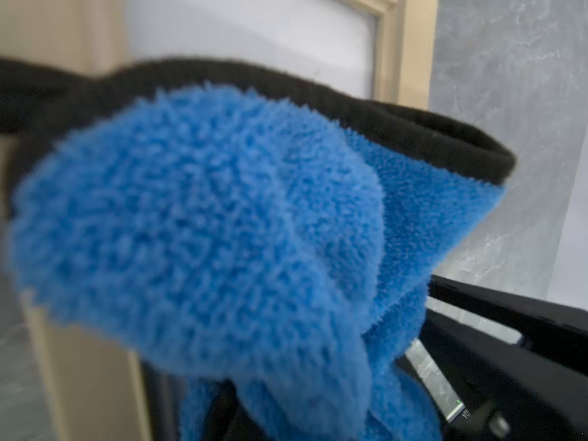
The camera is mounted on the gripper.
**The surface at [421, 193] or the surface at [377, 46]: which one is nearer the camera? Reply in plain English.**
The surface at [421, 193] is in front.

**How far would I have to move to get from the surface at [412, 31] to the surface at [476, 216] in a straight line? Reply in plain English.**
Around 3.9 inches.

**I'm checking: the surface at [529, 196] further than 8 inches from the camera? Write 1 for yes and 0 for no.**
1

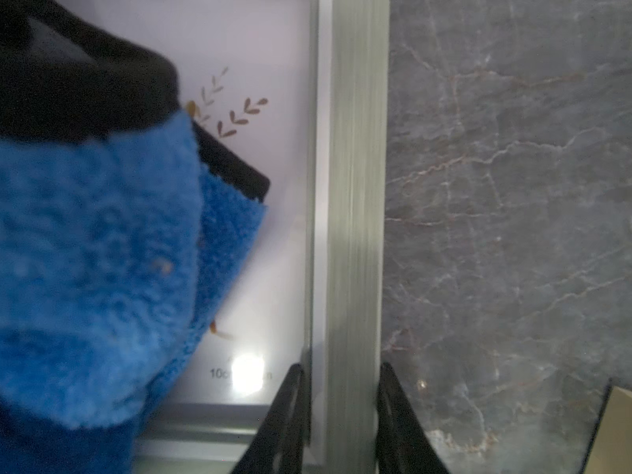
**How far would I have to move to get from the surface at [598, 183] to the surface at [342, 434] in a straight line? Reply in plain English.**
Around 4.9 inches.

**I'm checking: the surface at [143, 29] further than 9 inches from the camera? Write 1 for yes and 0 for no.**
0

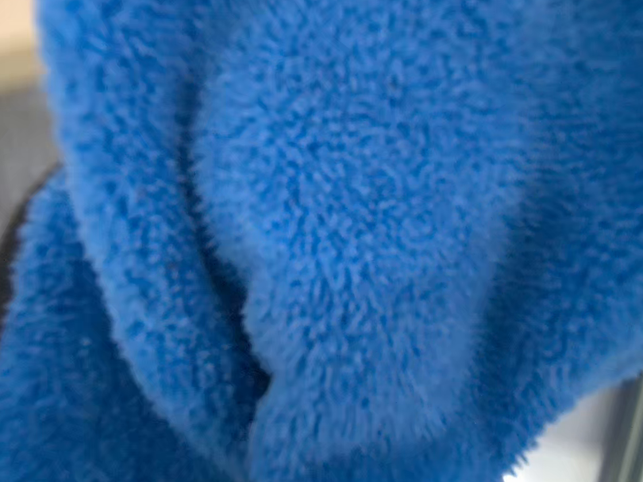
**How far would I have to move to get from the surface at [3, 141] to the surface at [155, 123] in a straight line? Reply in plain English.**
Around 4.0 inches.

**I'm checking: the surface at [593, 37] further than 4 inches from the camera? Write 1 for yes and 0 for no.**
0

